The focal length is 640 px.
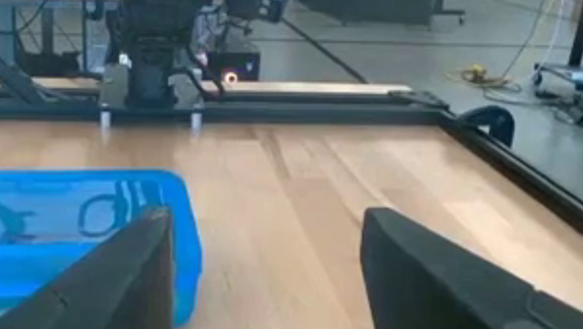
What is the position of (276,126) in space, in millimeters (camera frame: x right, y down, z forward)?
(-21, -47, 785)

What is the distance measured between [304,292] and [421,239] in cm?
36.5

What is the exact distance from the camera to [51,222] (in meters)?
0.43

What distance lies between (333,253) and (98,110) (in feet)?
1.12

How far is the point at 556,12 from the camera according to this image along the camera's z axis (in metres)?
4.14

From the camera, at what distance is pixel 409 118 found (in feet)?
2.71

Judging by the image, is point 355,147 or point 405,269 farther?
point 355,147

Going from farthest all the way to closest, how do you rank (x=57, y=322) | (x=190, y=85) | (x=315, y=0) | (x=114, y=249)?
1. (x=315, y=0)
2. (x=190, y=85)
3. (x=114, y=249)
4. (x=57, y=322)

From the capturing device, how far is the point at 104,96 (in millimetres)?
706

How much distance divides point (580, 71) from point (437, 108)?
303.0cm

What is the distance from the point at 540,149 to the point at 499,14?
1953 millimetres

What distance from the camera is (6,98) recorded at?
0.70 m

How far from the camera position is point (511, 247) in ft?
1.82

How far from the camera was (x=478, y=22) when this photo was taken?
464.6cm

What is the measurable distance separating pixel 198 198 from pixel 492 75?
340.0cm

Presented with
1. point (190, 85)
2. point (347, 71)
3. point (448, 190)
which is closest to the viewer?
point (448, 190)

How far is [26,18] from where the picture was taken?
1.62 m

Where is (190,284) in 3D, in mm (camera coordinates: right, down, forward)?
(-62, 73, 383)

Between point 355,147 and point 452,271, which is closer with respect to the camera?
point 452,271

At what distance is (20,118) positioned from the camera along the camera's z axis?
0.69 m

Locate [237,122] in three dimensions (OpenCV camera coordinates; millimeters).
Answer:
(-68, -52, 775)

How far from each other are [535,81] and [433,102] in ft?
10.17

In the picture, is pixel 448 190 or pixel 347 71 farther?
pixel 347 71
